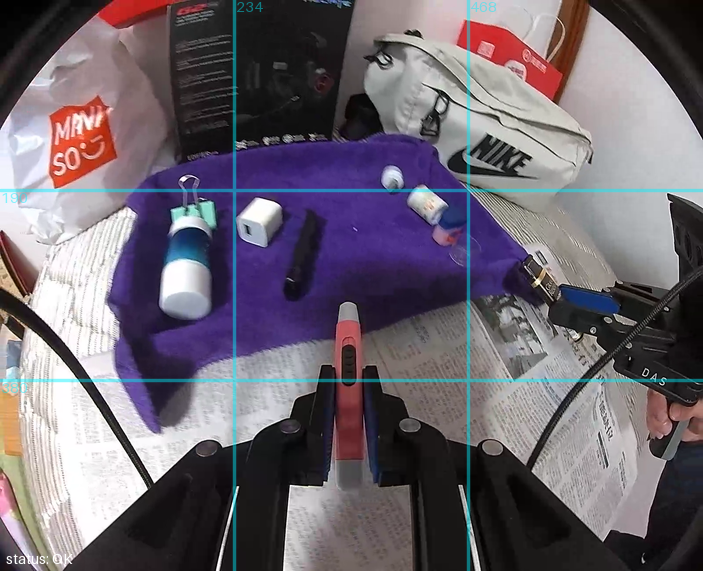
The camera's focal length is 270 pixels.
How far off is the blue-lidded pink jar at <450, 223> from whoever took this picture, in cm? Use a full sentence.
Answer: The camera sees the blue-lidded pink jar at <450, 223> at a depth of 21.9cm.
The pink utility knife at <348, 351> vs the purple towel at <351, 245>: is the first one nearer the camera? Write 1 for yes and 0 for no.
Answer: 1
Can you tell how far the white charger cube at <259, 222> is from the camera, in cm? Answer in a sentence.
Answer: The distance between the camera and the white charger cube at <259, 222> comes out to 19.2cm.
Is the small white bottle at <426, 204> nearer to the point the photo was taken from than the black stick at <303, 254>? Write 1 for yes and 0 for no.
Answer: 0
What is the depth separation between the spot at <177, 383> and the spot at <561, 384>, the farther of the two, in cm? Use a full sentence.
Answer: The depth offset of the spot at <561, 384> relative to the spot at <177, 383> is 4.0cm.
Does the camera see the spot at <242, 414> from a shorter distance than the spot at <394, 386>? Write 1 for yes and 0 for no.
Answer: 1
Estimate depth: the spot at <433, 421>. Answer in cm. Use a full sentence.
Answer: The camera sees the spot at <433, 421> at a depth of 16.1cm.
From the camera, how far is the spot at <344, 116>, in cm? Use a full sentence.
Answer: The camera sees the spot at <344, 116> at a depth of 38.0cm.
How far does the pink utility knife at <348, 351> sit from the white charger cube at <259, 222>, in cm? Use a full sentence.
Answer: The direct distance between the white charger cube at <259, 222> and the pink utility knife at <348, 351> works out to 13.1cm.
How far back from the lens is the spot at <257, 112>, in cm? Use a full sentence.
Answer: The distance between the lens and the spot at <257, 112> is 25.4cm.
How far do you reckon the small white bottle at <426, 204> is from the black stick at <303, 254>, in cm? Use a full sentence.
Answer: distance from the small white bottle at <426, 204> to the black stick at <303, 254> is roughly 13.7cm
